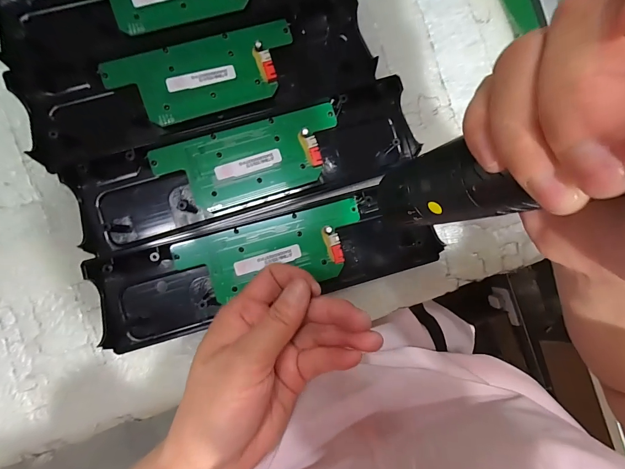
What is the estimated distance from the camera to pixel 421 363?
25.4 centimetres

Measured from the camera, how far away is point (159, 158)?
23.0 centimetres

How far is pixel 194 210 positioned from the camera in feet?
0.79

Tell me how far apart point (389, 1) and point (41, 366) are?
0.38 m

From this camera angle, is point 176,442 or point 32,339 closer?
point 176,442

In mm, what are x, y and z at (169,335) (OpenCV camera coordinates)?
(-103, 73, 233)

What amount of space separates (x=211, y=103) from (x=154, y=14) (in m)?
0.08

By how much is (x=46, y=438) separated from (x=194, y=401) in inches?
6.08

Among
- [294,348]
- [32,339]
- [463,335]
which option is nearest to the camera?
[294,348]

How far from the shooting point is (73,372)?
0.23 m

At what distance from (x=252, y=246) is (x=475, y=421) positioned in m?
0.17

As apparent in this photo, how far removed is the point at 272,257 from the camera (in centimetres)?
23.5

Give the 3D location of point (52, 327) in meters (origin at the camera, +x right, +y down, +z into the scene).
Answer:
(-0.184, 0.066, 0.230)

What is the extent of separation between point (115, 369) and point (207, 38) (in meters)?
0.25

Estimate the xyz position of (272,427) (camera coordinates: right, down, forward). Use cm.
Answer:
(-2.3, 11.1, 18.7)

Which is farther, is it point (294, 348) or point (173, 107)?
point (173, 107)

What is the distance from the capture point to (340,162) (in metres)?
0.25

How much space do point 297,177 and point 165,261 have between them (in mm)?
111

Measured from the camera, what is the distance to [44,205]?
0.23m

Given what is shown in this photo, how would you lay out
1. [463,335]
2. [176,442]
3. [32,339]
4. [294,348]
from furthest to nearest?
[463,335]
[32,339]
[294,348]
[176,442]

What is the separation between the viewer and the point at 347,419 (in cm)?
20.9

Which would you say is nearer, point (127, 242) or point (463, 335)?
point (127, 242)

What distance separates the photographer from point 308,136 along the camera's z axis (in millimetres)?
236
